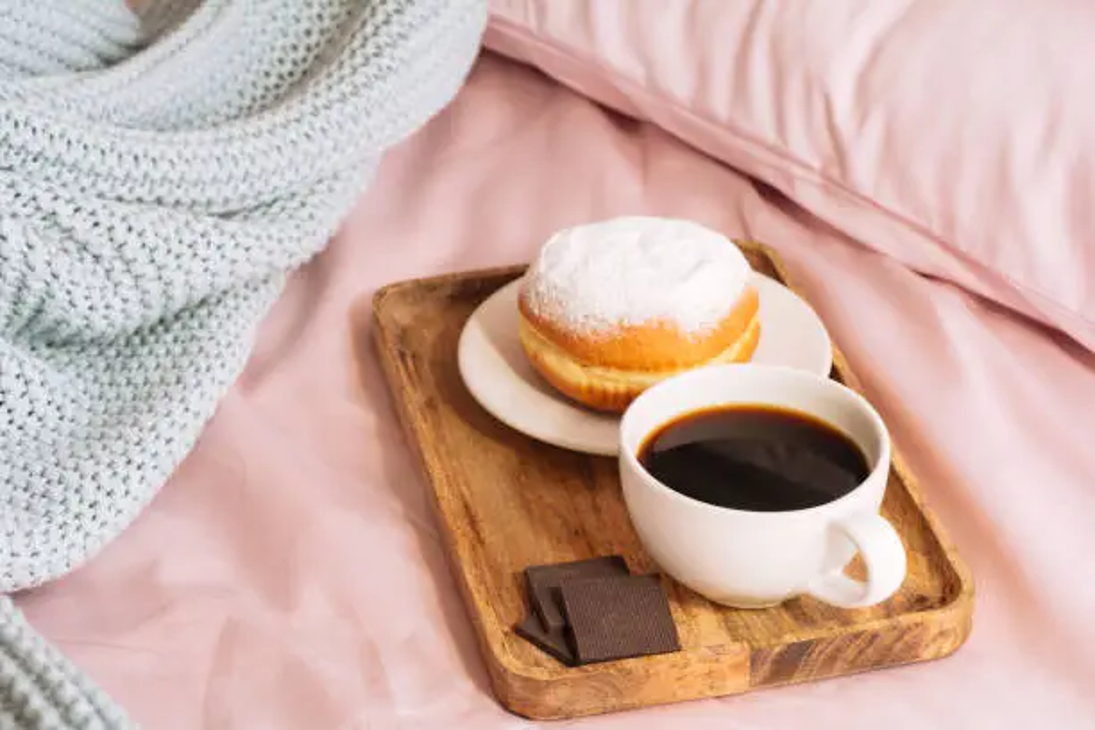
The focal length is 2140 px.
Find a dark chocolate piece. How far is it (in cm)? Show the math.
Position in the image: (618, 618)
Edges: (564, 609), (675, 627)
Span in the image = sqrt((675 - 564)^2 + (627 - 609)^2) = 112 px
Real span: about 3.7 cm
Depth = focal length * real span / span in the image = 2140 * 3.7 / 112 = 70.7 cm
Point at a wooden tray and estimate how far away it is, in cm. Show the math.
Position in the image: (589, 521)
Edges: (385, 371), (943, 655)
Span in the image = sqrt((943 - 385)^2 + (655 - 371)^2) = 626 px
Real span: about 21.8 cm
Depth = focal length * real span / span in the image = 2140 * 21.8 / 626 = 74.5 cm
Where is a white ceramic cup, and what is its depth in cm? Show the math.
Position in the image: (763, 537)
Edges: (623, 423), (902, 577)
Span in the image = sqrt((902 - 623)^2 + (577 - 423)^2) = 319 px
Real span: about 10.4 cm
Depth = focal length * real span / span in the image = 2140 * 10.4 / 319 = 69.8 cm
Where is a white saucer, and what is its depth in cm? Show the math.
Position in the image: (584, 424)
Edges: (469, 385), (827, 335)
Span in the image = sqrt((827 - 469)^2 + (385 - 335)^2) = 361 px
Real span: about 13.8 cm
Depth = focal length * real span / span in the image = 2140 * 13.8 / 361 = 81.8 cm
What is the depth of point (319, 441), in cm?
80.7
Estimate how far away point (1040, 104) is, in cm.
80.7
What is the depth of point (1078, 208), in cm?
80.0
